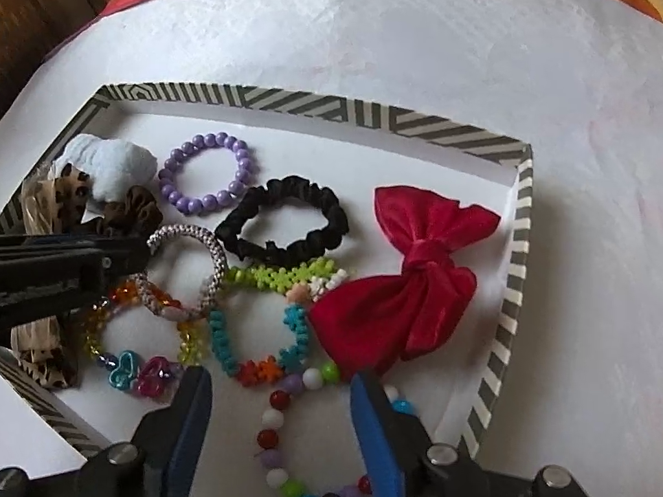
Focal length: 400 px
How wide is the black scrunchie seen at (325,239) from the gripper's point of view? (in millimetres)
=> 65 millimetres
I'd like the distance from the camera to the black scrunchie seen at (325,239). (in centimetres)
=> 19.3 centimetres
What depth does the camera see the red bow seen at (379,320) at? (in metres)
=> 0.162 metres
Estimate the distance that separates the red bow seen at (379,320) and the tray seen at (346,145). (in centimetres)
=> 12.5 centimetres
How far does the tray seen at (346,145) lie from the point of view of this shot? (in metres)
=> 0.237 metres
